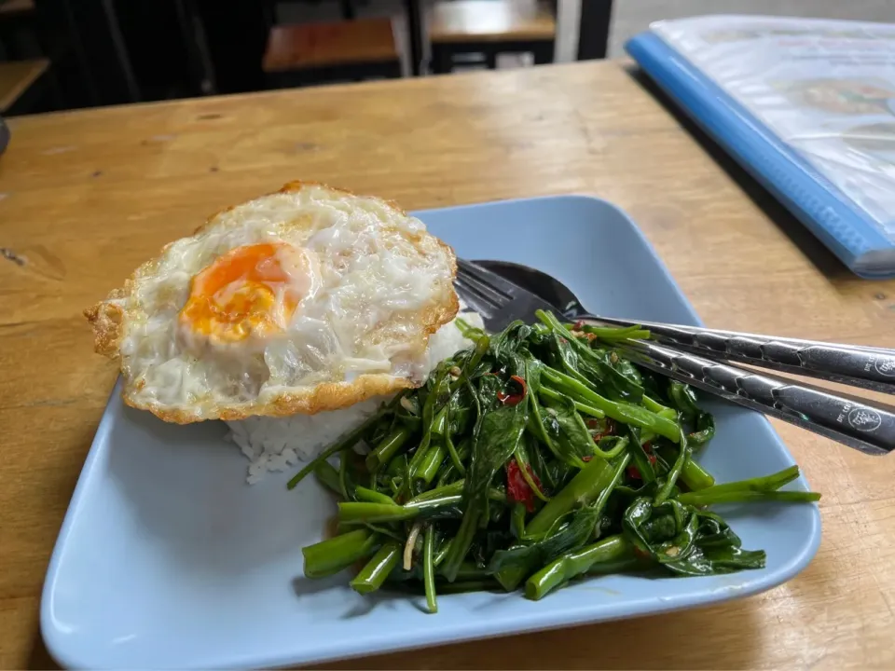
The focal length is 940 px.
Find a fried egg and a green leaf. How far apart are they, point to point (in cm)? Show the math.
Fried egg: pixel (281, 308), depth ≈ 30.6 cm
Green leaf: pixel (687, 538), depth ≈ 26.2 cm
Offset in the image plane ≈ 13.8 cm
Depth offset = 30.6 - 26.2 = 4.4 cm
Straight-line distance = √(offset in the image plane² + depth offset²) = √(13.8² + 4.4²) = 14.5 cm
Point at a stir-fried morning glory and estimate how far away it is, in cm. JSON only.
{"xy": [531, 473], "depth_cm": 27.7}
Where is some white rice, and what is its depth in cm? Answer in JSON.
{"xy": [323, 425], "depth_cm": 31.5}
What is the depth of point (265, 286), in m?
0.310
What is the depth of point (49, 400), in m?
0.346
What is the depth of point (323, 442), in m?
0.315
